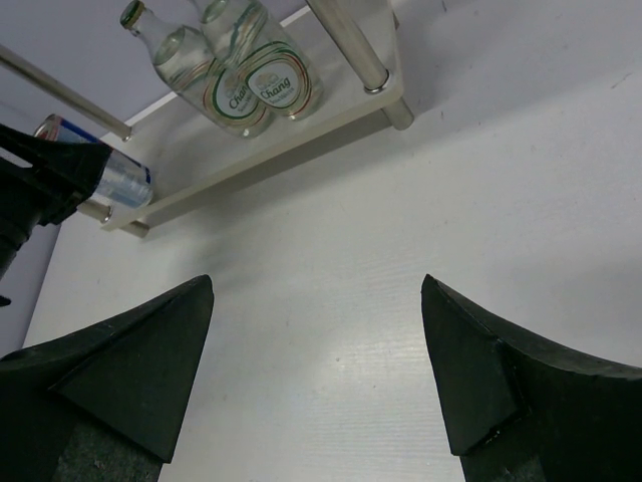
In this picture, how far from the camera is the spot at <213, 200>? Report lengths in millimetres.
573mm

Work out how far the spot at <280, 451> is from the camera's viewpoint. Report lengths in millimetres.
367mm

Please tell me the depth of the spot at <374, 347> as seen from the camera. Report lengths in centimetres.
35cm

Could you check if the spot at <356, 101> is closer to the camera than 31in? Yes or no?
Yes

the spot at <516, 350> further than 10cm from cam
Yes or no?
No

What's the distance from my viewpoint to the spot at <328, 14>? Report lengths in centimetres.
31cm

